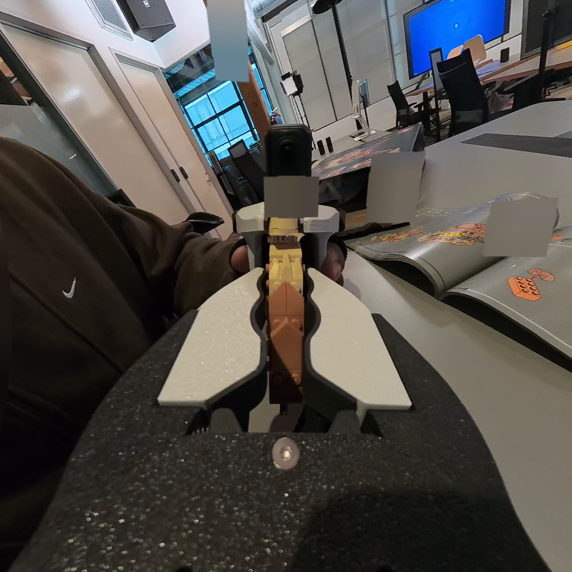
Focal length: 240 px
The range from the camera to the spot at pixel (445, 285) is 0.208 m.
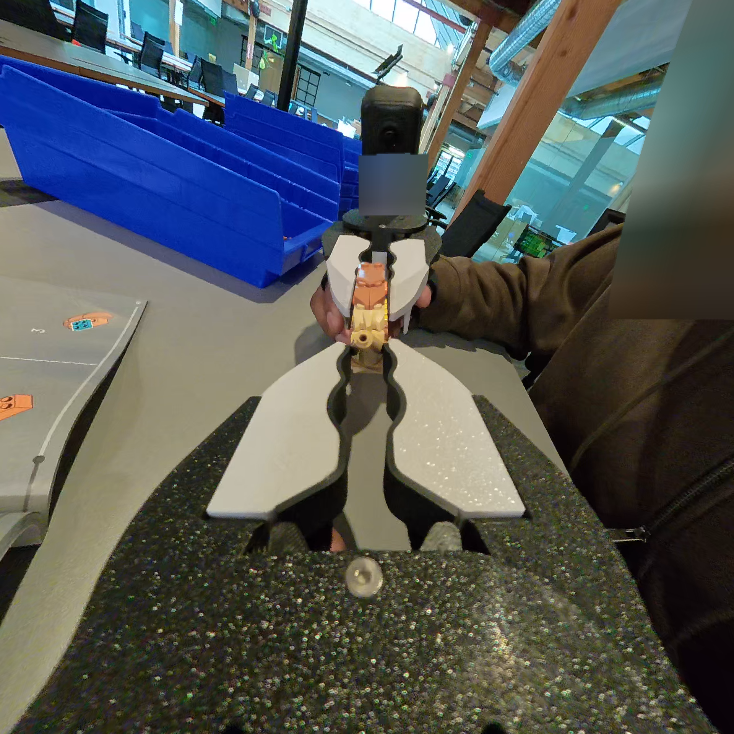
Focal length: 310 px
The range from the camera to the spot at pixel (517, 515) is 0.063 m.
